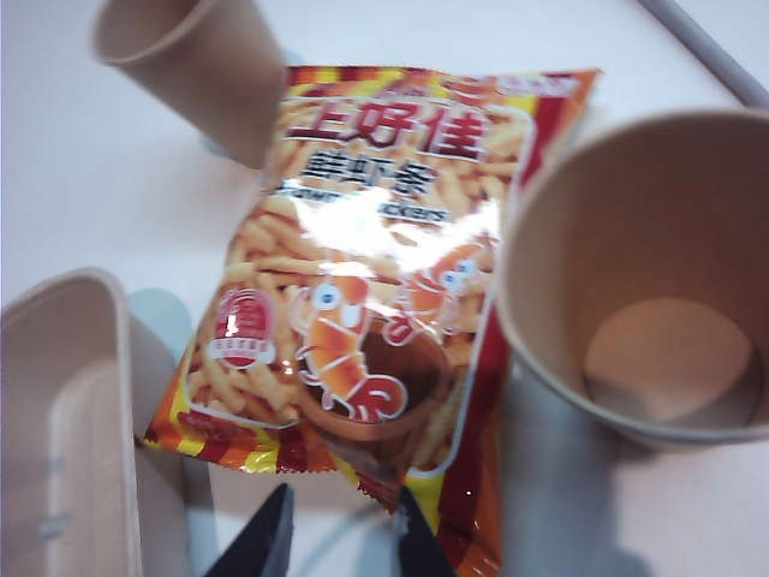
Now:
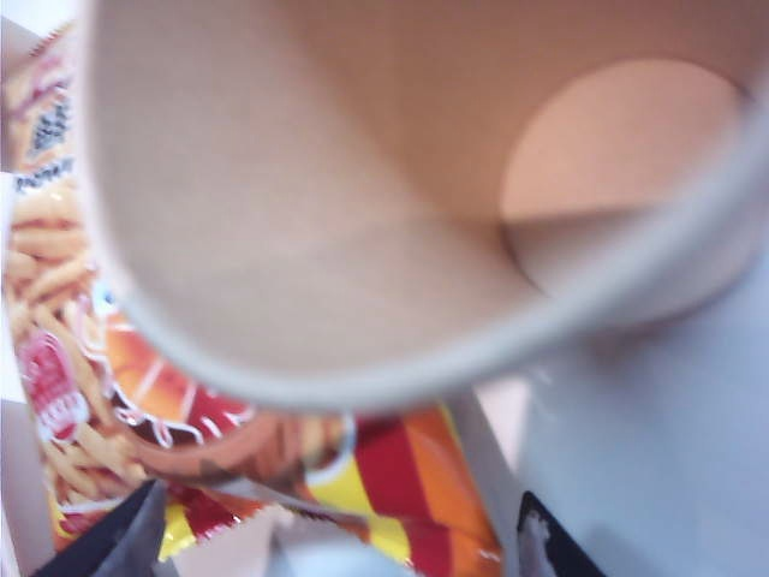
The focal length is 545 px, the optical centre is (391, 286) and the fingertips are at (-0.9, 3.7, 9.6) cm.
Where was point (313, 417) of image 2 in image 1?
[433, 438]
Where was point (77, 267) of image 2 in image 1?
[310, 267]
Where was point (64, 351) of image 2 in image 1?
[272, 313]
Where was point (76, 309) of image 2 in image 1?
[297, 292]
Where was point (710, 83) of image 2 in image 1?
[741, 344]
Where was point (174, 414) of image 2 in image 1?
[342, 392]
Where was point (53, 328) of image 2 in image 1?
[270, 294]
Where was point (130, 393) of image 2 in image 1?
[317, 365]
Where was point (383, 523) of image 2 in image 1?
[435, 517]
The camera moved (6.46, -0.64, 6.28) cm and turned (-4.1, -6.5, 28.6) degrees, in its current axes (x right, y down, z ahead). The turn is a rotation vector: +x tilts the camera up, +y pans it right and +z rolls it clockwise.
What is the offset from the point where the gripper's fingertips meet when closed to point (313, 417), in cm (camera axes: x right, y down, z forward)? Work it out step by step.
In image 1: (433, 438)
Lens distortion: small
Without the rotation = (433, 438) rotated by (4.1, 6.5, -28.6) degrees = (552, 347)
Disparity in x = 552 - 313 = 239 px
Pixels from centre = 552 - 391 = 161 px
Depth = (focal length * move right - pixels from centre * move ahead) / disparity = (545 * 6.46 - 161 * 6.28) / 239 = (3520.7 - 1011.08) / 239 = 2509.62 / 239 = 10.5 cm
Right of the camera = (x - centre x) * depth / focal length = (313 - 391) * 10.5 / 545 = -1.5 cm
Down from the camera = (y - centre y) * depth / focal length = (417 - 286) * 10.5 / 545 = 2.5 cm
Offset = (right, down, depth) - fingertips = (-1.5, 2.5, 10.5) - (-0.9, 3.7, 9.6) = (-0.6, -1.2, 0.9) cm
Would closing now pinch that exact spot? maybe
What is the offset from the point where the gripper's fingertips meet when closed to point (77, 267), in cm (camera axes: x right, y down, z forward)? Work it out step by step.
In image 1: (310, 267)
Lens distortion: small
Without the rotation = (310, 267) rotated by (4.1, 6.5, -28.6) degrees = (361, 256)
Disparity in x = 361 - 77 = 284 px
Pixels from centre = 361 - 391 = -30 px
Depth = (focal length * move right - pixels from centre * move ahead) / disparity = (545 * 6.46 - (-30) * 6.28) / 284 = (3520.7 - (-188.4)) / 284 = 3709.1 / 284 = 13.1 cm
Right of the camera = (x - centre x) * depth / focal length = (77 - 391) * 13.1 / 545 = -7.5 cm
Down from the camera = (y - centre y) * depth / focal length = (267 - 286) * 13.1 / 545 = -0.5 cm
Offset = (right, down, depth) - fingertips = (-7.5, -0.5, 13.1) - (-0.9, 3.7, 9.6) = (-6.6, -4.2, 3.5) cm
Would closing now pinch that exact spot? no
